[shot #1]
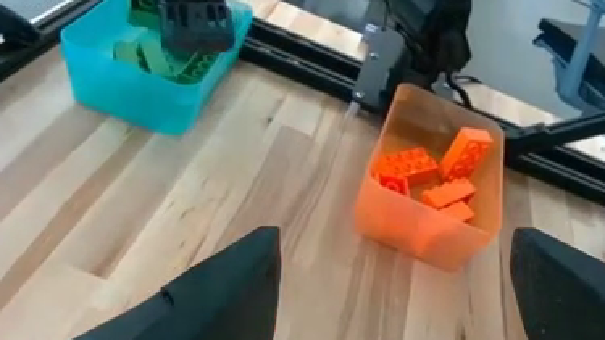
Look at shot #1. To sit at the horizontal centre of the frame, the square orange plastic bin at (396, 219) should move left.
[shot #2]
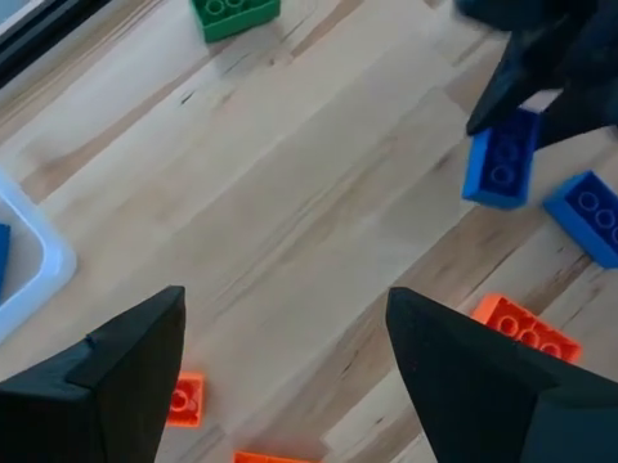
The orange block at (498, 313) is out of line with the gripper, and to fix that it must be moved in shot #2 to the left.
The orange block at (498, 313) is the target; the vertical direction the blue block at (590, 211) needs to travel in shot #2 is down.
